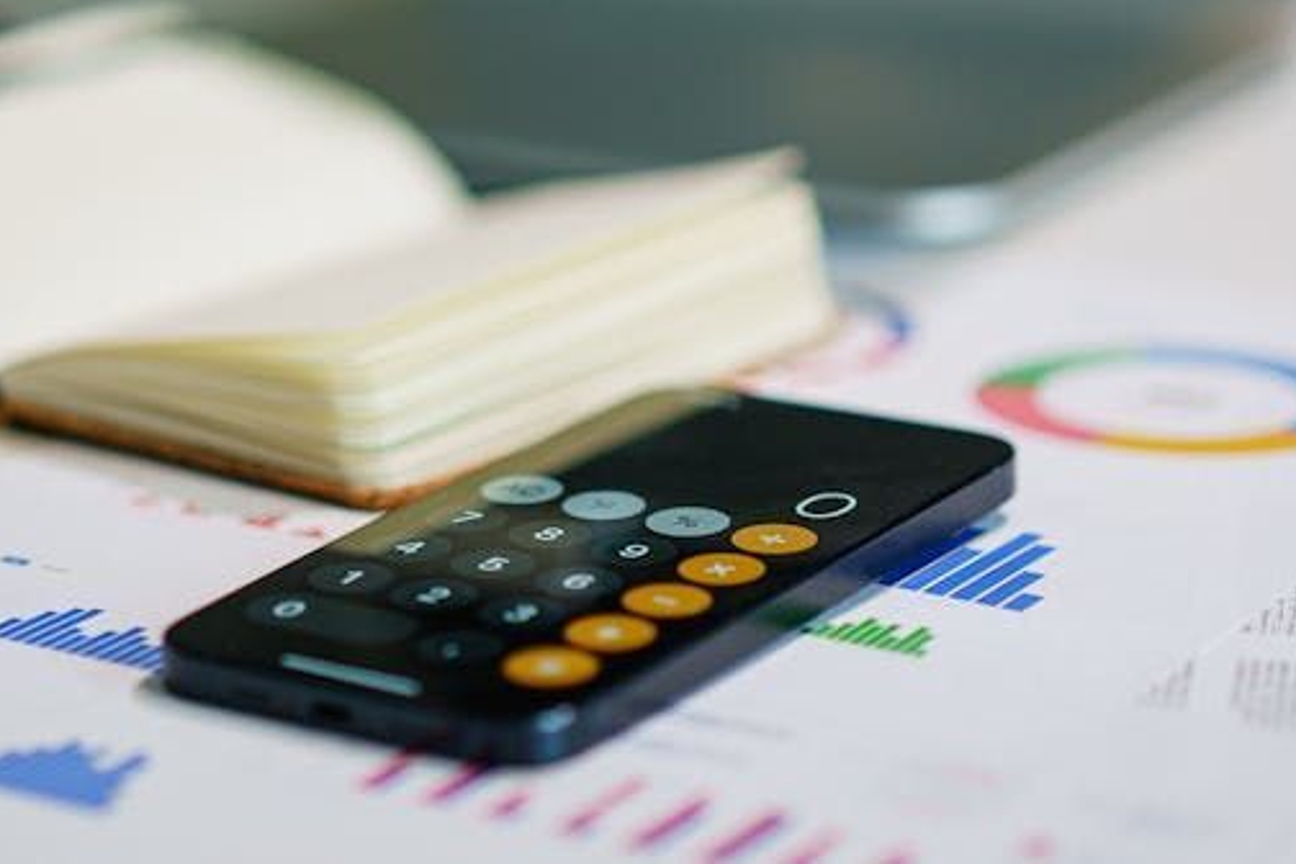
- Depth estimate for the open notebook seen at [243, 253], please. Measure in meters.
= 0.884
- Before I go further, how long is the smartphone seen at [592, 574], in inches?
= 5.3
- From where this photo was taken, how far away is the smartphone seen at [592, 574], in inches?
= 29.4
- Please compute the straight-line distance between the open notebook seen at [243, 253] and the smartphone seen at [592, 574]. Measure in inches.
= 6.1
